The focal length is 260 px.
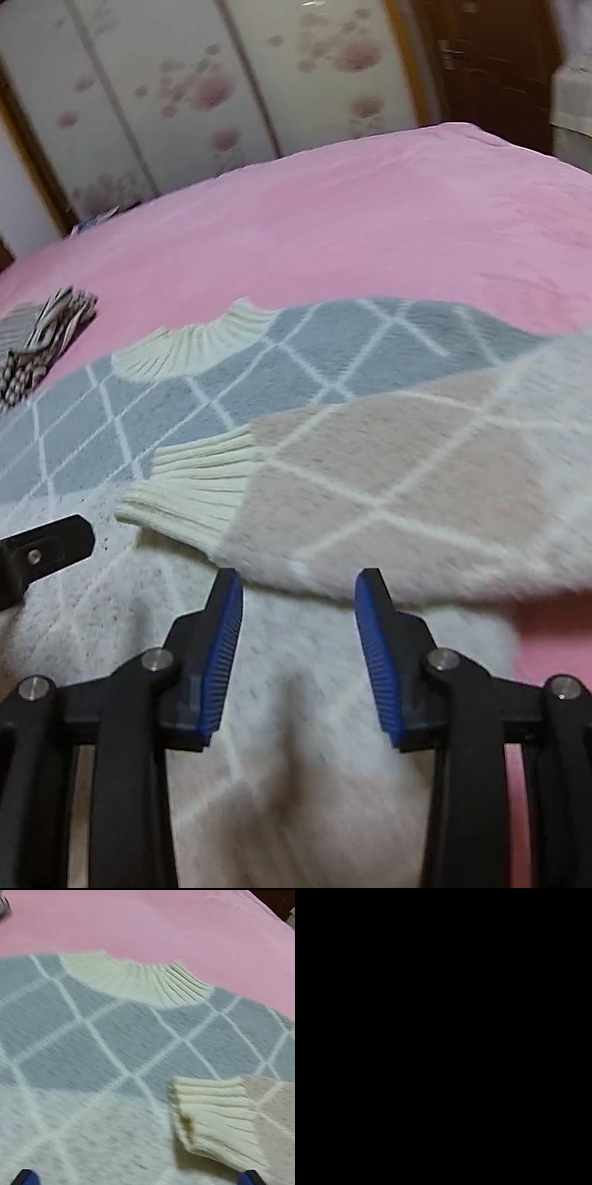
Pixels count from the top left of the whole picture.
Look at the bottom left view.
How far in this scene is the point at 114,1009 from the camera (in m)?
0.234

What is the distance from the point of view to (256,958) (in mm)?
438

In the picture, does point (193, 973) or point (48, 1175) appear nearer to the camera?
point (48, 1175)

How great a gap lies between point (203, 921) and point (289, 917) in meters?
1.555

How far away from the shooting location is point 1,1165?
0.122 m

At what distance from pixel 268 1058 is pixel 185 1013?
9.4cm

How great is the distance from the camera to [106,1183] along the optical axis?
0.431 feet

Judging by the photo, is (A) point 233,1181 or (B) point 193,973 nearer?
(A) point 233,1181

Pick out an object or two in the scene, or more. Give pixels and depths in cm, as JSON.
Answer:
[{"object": "pink bed", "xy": [179, 918], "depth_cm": 48.1}]

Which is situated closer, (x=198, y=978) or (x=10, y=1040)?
(x=10, y=1040)

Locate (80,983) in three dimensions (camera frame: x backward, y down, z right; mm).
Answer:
(-249, -54, -64)

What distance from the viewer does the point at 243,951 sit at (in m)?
0.438

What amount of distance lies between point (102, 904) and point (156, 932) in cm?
15.4

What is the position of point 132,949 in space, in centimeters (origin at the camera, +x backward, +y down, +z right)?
(-33.4, -11.6, -1.9)

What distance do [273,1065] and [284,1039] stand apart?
5.0 cm

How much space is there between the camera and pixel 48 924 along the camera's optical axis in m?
0.362

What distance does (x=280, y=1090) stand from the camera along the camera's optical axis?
0.217 m

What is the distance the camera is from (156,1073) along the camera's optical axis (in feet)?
0.646
